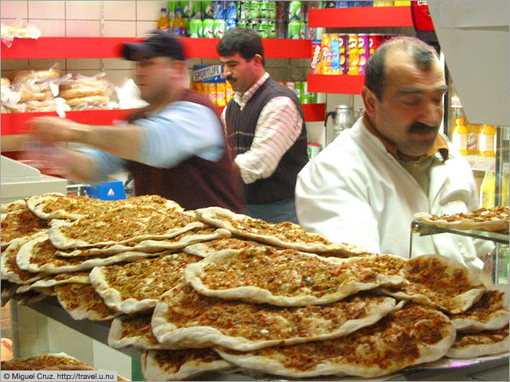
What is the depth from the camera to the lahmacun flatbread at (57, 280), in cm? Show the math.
Opposite edges: (18, 287), (89, 276)
Real size across the view ~ 17.1 cm
Size in pixels = sqrt((89 - 18)**2 + (287 - 276)**2) = 72 px
Focal length ~ 670 px
Distance = focal length * real size / size in pixels = 670 * 17.1 / 72 = 159.1 cm
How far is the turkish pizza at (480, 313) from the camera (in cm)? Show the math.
Opposite edges: (451, 317), (509, 317)
Real size across the view ~ 11.1 cm
Size in pixels = 509 - 451 = 58 px
Distance = focal length * real size / size in pixels = 670 * 11.1 / 58 = 128.2 cm
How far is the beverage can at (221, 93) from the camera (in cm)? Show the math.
Opposite edges: (221, 82), (221, 106)
Real size across the view ~ 18.2 cm
Size in pixels = 106 - 82 = 24 px
Distance = focal length * real size / size in pixels = 670 * 18.2 / 24 = 508.1 cm
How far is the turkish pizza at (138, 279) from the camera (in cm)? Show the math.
Opposite edges: (90, 280), (200, 260)
Real size across the view ~ 24.8 cm
Size in pixels = sqrt((200 - 90)**2 + (280 - 260)**2) = 112 px
Distance = focal length * real size / size in pixels = 670 * 24.8 / 112 = 148.4 cm
